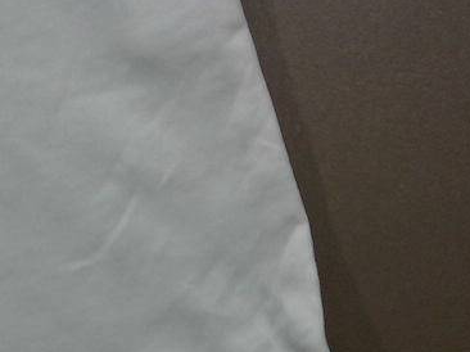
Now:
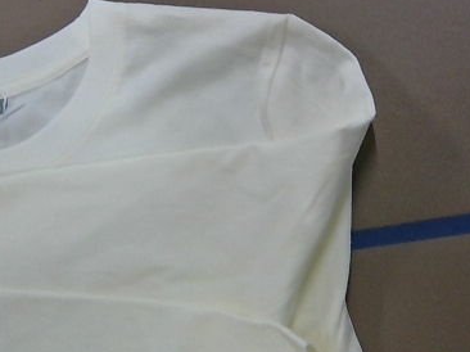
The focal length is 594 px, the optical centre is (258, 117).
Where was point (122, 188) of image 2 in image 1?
out of view
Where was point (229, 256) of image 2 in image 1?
out of view
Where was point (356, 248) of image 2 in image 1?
out of view
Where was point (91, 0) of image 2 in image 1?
out of view
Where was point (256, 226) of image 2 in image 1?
out of view
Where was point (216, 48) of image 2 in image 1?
out of view
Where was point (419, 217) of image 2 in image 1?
out of view
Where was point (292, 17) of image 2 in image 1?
out of view
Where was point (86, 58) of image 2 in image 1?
out of view
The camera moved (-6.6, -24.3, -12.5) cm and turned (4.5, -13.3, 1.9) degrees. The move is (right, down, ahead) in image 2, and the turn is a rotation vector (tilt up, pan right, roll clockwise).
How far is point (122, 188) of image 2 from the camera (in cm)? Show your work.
In image 1: out of view, so can't triangulate
Depth by eye ≈ 36.5 cm
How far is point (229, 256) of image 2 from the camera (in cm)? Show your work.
In image 1: out of view, so can't triangulate
Depth by eye ≈ 33.8 cm
